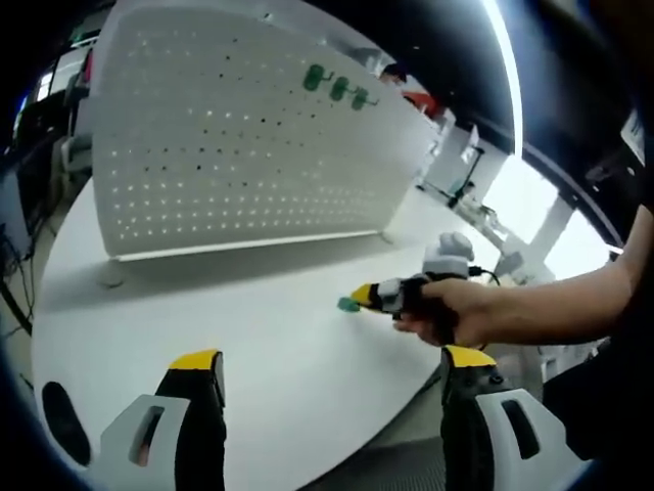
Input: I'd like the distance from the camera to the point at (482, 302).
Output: approximately 18.8cm
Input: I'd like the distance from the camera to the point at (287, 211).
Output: approximately 39.9cm
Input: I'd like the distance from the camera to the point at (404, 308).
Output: approximately 26.9cm
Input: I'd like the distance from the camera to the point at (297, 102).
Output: approximately 26.2cm
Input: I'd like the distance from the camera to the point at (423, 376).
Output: approximately 29.8cm
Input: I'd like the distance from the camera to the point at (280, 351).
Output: approximately 26.0cm
